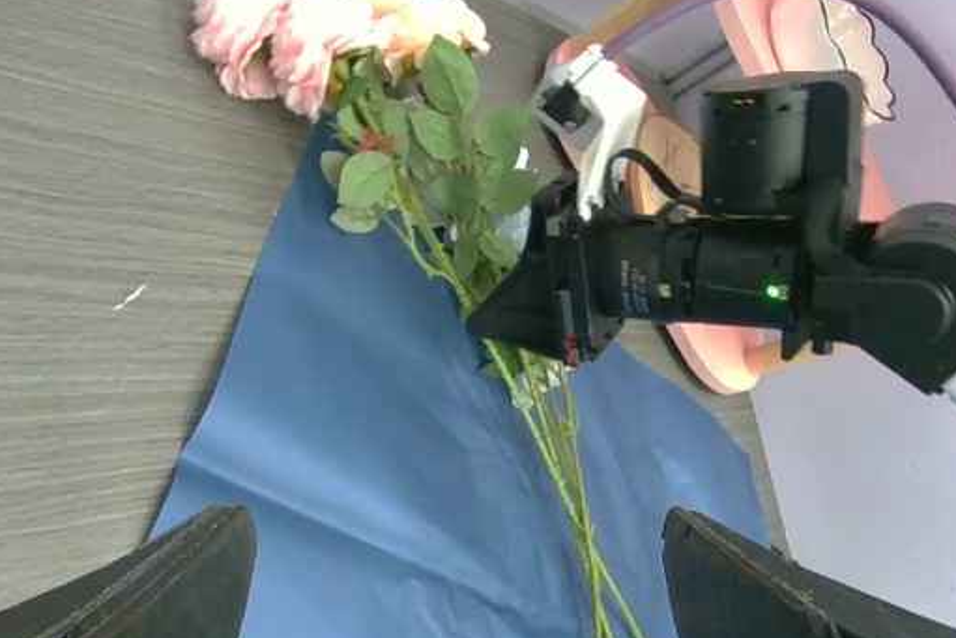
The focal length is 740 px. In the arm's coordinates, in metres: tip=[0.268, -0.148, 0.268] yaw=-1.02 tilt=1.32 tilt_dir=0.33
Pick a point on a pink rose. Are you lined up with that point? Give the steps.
Pink rose: pixel (236, 15)
Where the gripper would land if lowered straight down: (87, 619)
Offset right in the picture: about 0.007 m
Offset up in the picture: about 0.327 m
Picture right, in the arm's axes = (cos(yaw), sin(yaw)) = (cos(-1.02), sin(-1.02)) = (0.523, -0.852)
Picture up, in the arm's axes = (-sin(yaw), cos(yaw)) = (0.852, 0.523)
Move = offset right * picture right + offset up * picture up = 0.007 * (0.523, -0.852) + 0.327 * (0.852, 0.523) = (0.282, 0.165) m
New position = tip + move = (0.268, -0.148) + (0.282, 0.165) = (0.550, 0.017) m
Distance to move = sqrt(0.282^2 + 0.165^2) = 0.327 m
Lined up (within 0.02 m)? 0.327 >= 0.02, so no
